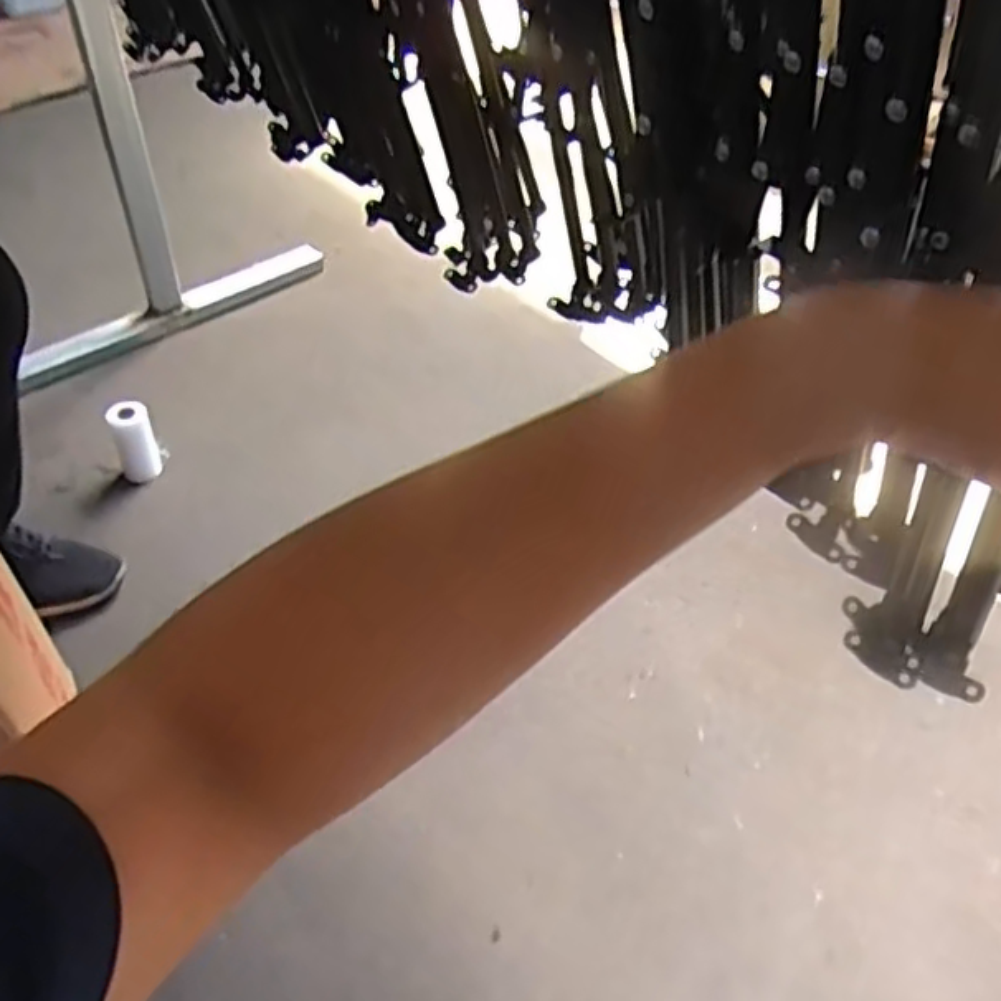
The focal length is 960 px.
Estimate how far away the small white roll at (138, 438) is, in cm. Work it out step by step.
Edge pixels: (122, 401), (148, 483)
Physical span ~ 11.4 cm
Span in the image = sqrt((148 - 122)**2 + (483 - 401)**2) = 86 px
Distance = focal length * physical span / span in the image = 960 * 11.4 / 86 = 127.3 cm
